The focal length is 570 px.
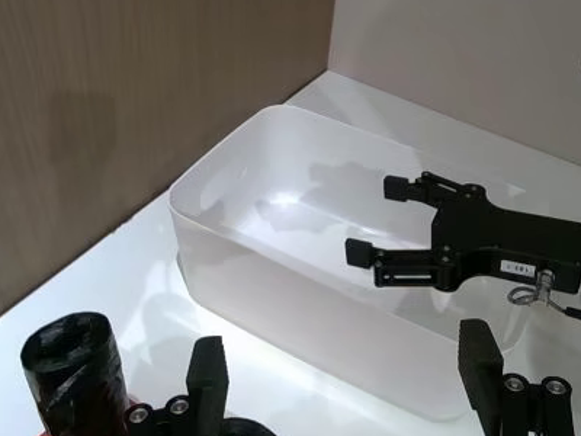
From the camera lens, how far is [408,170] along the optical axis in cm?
56.0

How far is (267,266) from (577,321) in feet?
1.068

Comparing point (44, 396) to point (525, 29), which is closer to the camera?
point (44, 396)

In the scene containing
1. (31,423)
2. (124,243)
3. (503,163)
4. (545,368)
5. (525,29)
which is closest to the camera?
(31,423)

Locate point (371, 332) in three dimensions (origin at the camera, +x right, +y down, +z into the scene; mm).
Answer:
(59, 83, 427)

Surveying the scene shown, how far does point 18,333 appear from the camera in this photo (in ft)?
1.729

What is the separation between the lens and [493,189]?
518 mm

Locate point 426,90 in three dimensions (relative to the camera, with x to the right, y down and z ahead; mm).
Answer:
(194, -181, 794)

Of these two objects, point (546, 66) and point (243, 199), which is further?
point (546, 66)

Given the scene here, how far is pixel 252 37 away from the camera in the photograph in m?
0.661

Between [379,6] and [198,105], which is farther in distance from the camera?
[379,6]

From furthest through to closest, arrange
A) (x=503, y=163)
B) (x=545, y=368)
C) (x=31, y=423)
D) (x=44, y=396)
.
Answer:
(x=503, y=163) > (x=545, y=368) > (x=31, y=423) > (x=44, y=396)

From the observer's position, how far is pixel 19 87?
0.432 meters

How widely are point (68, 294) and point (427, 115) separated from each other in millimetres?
517

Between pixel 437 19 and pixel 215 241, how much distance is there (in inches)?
18.20

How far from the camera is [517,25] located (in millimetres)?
672

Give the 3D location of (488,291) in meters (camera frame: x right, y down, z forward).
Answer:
(0.198, 0.073, 0.572)

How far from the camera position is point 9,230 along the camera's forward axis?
1.604 feet

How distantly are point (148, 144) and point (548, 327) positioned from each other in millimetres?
435

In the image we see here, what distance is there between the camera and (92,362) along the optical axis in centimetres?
31.9

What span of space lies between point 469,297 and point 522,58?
32.6cm

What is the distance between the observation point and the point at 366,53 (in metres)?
0.812

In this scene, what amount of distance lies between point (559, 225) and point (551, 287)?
41mm
